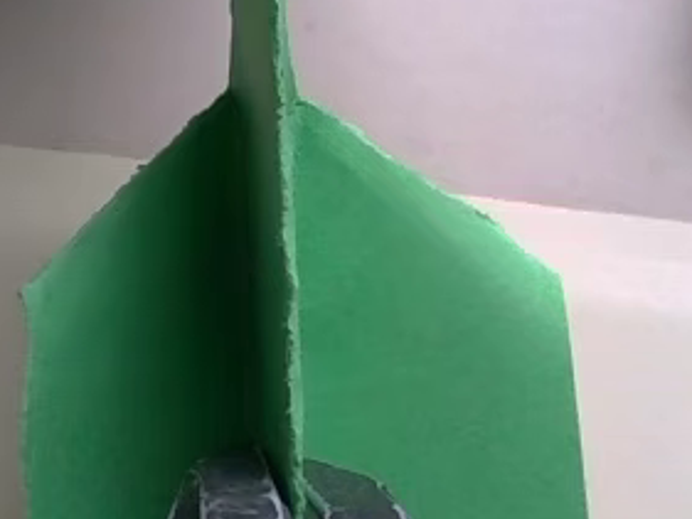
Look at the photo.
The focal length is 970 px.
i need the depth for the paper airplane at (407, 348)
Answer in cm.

Maybe 12 cm.

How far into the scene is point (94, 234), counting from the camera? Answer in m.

The camera is 0.12 m from point (94, 234).

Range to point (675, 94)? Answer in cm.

17 cm, roughly.

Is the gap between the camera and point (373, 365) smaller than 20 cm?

Yes

